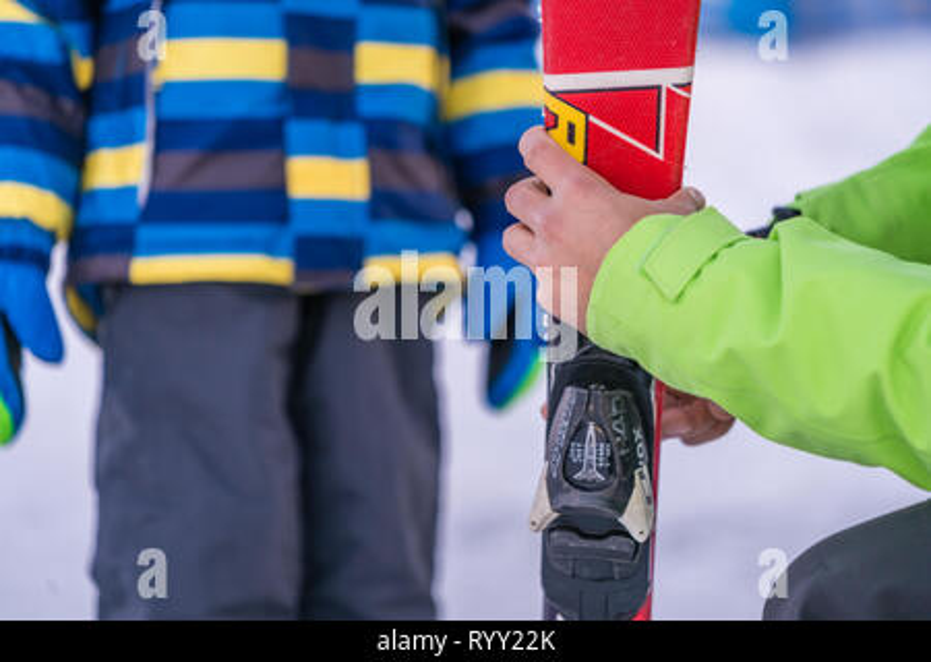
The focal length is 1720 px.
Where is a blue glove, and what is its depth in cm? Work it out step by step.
Position in the image: (509, 317)
Edges: (495, 234), (514, 400)
Apparent size = √((514 − 495)² + (400 − 234)²) = 167 px
True size ≈ 14.4 cm
Distance from the camera = focal length × true size ÷ apparent size = 1720 × 14.4 ÷ 167 = 148.3 cm
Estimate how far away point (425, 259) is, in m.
1.39
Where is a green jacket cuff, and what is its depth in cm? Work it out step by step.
Position in the image: (652, 272)
Edges: (588, 334), (716, 209)
Apparent size = √((716 − 588)² + (334 − 209)²) = 179 px
True size ≈ 10.0 cm
Distance from the camera = focal length × true size ÷ apparent size = 1720 × 10.0 ÷ 179 = 96.1 cm
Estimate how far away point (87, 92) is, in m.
1.37
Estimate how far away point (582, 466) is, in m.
1.04
